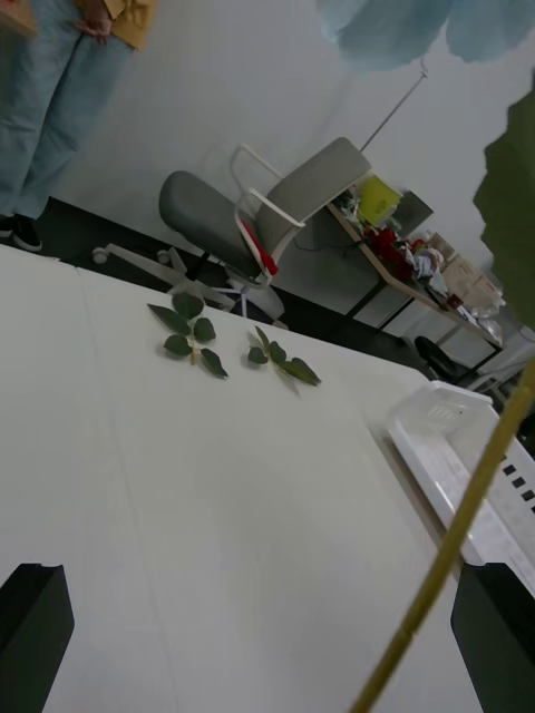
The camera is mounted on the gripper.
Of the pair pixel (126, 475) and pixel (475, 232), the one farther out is pixel (475, 232).
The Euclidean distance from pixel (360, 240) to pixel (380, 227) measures 0.5 metres.
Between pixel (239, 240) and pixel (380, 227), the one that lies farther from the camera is pixel (380, 227).
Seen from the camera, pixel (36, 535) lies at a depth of 0.3 metres.
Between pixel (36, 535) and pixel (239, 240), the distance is 1.4 metres.
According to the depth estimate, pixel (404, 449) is 0.7 metres from the camera.
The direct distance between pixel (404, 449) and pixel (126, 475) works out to 0.4 metres.
